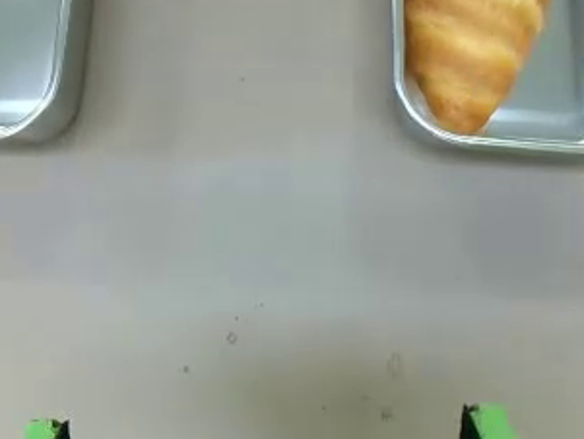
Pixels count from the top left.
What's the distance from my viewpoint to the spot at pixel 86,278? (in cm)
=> about 32 cm
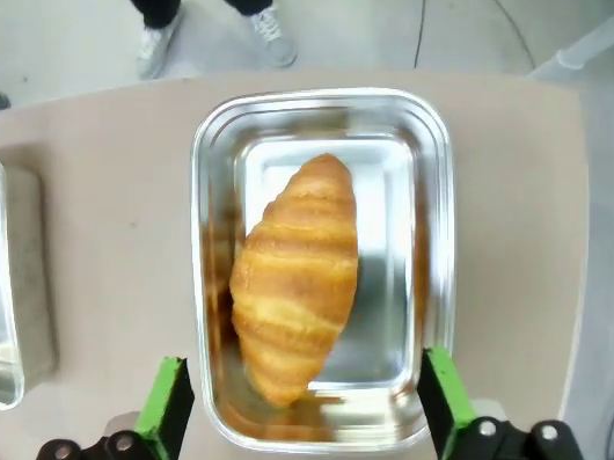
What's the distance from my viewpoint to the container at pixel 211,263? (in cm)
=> about 21 cm
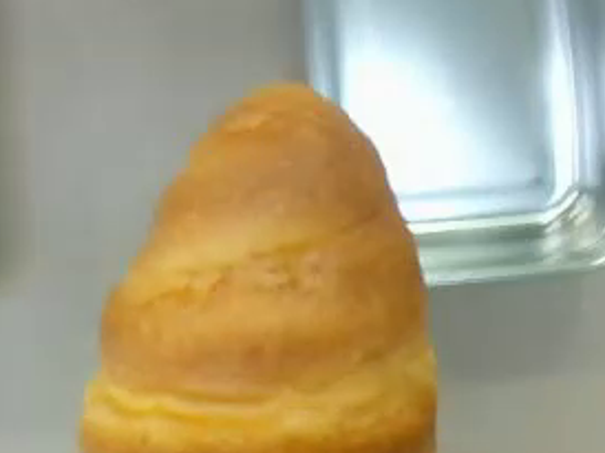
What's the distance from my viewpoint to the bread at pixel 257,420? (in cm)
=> about 10 cm
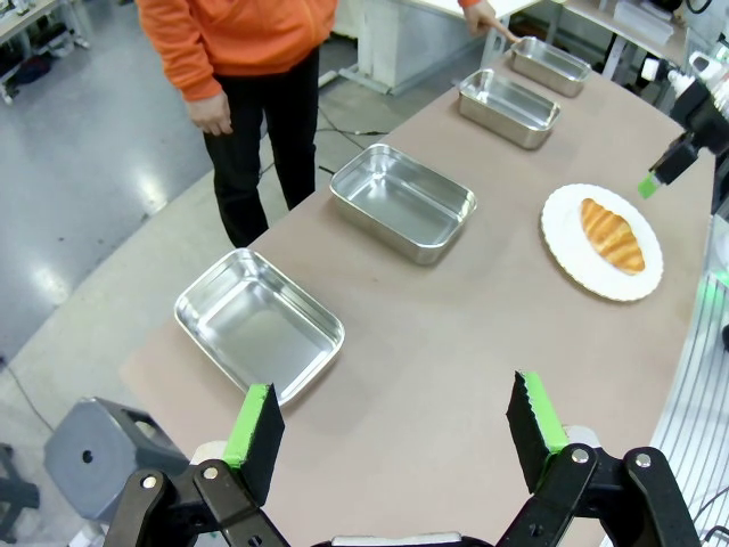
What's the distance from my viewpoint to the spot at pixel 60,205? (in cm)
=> about 181 cm
